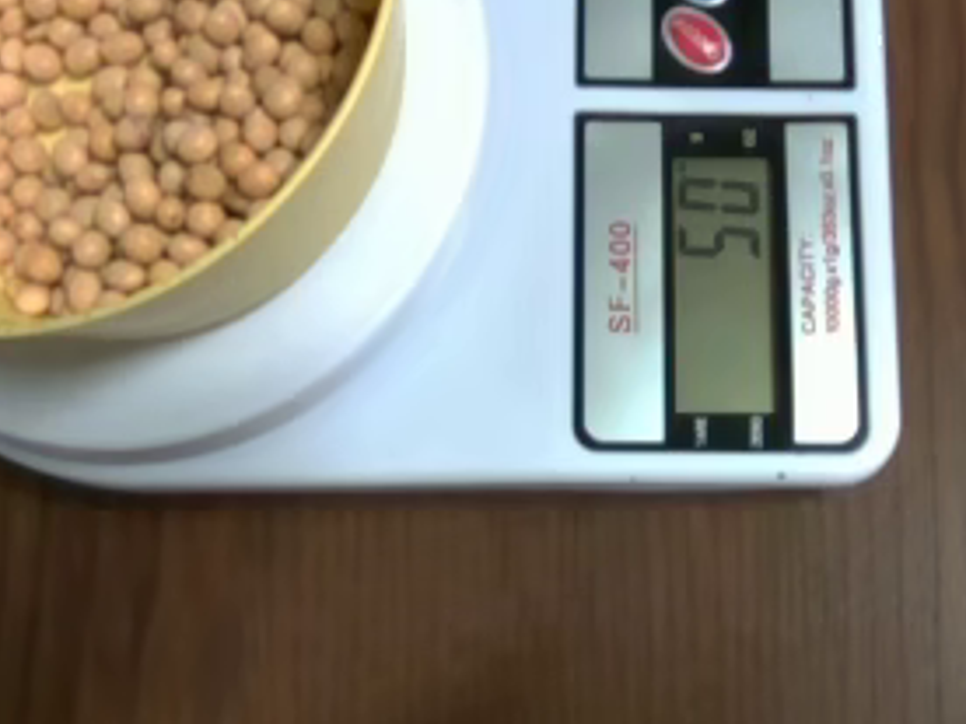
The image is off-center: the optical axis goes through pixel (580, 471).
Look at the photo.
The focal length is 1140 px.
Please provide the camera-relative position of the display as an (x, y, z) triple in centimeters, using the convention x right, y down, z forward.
(2.8, -5.2, 22.0)
